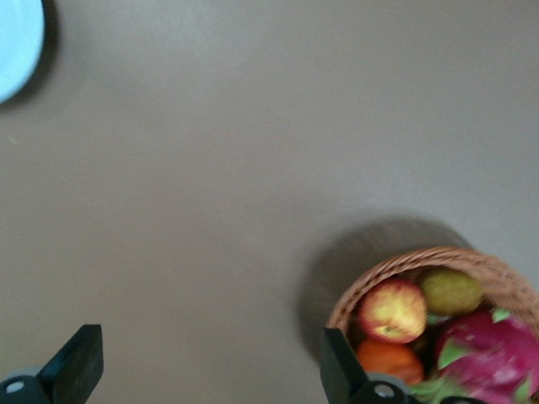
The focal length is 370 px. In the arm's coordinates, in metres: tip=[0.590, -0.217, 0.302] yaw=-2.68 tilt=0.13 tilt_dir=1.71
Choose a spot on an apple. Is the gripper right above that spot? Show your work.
Apple: pixel (393, 307)
Where the gripper would land: (237, 207)
Gap right in the picture: about 0.166 m
Gap up in the picture: about -0.094 m
Picture right, in the arm's axes = (cos(yaw), sin(yaw)) = (cos(-2.68), sin(-2.68)) = (-0.895, -0.445)
Picture up, in the arm's axes = (-sin(yaw), cos(yaw)) = (0.445, -0.895)
Move = gap right * picture right + gap up * picture up = 0.166 * (-0.895, -0.445) + (-0.094) * (0.445, -0.895) = (-0.190, 0.010) m
New position = tip + move = (0.590, -0.217) + (-0.190, 0.010) = (0.400, -0.207) m
Distance to move = sqrt((-0.190)^2 + 0.010^2) = 0.190 m
Lined up (within 0.02 m)? 0.190 >= 0.02, so no
